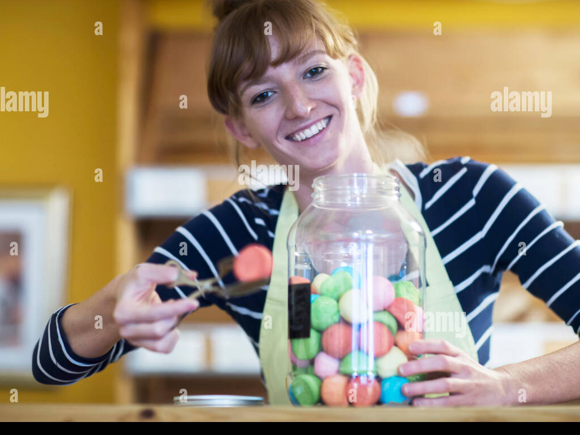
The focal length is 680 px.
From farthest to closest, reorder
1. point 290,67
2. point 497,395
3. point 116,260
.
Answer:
point 116,260, point 290,67, point 497,395

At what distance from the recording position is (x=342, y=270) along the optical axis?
752 millimetres

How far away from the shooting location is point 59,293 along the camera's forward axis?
9.34 feet

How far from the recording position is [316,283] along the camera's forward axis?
2.53 ft

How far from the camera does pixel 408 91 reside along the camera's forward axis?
2615 millimetres

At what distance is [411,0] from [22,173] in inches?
71.8

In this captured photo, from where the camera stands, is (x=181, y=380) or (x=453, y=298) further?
(x=181, y=380)

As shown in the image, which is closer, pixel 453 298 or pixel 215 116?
pixel 453 298

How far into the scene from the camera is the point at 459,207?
3.55 ft

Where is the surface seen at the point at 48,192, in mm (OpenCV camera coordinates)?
(-1040, -105, 2889)

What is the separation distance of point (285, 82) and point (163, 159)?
5.75ft

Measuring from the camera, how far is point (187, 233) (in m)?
1.10

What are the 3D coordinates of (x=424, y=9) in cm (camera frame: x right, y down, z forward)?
(55, -84, 276)

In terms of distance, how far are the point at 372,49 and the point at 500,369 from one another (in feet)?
6.86

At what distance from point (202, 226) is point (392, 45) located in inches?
69.4

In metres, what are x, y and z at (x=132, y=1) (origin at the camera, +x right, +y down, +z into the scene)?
(-0.61, -0.84, 2.61)

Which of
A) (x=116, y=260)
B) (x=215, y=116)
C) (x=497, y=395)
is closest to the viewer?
(x=497, y=395)

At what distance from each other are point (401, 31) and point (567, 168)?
807mm

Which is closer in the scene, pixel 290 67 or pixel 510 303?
pixel 290 67

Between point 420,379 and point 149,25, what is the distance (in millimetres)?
2323

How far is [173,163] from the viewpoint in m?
2.69

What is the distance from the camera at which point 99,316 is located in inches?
35.3

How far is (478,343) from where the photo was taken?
106 centimetres
